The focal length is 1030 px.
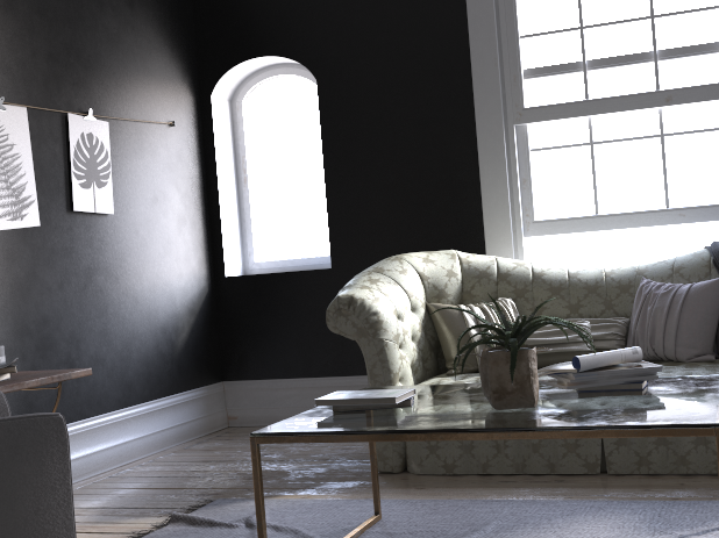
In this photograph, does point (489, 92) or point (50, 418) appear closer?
point (50, 418)

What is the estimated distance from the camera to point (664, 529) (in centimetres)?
383

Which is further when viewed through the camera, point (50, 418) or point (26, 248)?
point (26, 248)

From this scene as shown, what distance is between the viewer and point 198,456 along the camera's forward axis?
20.7 feet

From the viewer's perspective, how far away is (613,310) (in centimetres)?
579

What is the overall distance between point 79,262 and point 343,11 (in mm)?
2537

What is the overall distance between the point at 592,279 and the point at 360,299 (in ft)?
4.79

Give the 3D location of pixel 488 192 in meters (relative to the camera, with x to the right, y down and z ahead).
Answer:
(0.82, -0.49, 6.61)

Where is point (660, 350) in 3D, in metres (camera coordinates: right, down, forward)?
(1.56, 0.42, 5.35)

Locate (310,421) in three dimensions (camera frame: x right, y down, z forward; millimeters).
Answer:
(-167, 514, 3476)

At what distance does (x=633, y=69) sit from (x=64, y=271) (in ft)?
11.8

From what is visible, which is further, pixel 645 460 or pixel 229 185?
pixel 229 185

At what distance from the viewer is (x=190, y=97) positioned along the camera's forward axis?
24.1 feet

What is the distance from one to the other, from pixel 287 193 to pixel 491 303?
232cm

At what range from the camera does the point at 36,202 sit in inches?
223

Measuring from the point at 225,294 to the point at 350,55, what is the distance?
1.92 metres

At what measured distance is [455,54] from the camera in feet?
22.3

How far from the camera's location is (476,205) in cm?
678

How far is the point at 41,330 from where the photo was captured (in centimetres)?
563

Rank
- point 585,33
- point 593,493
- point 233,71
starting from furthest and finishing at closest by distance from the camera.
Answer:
point 233,71 > point 585,33 > point 593,493

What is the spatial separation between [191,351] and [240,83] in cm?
205

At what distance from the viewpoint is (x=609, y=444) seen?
16.0ft

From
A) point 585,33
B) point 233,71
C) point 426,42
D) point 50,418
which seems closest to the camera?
point 50,418
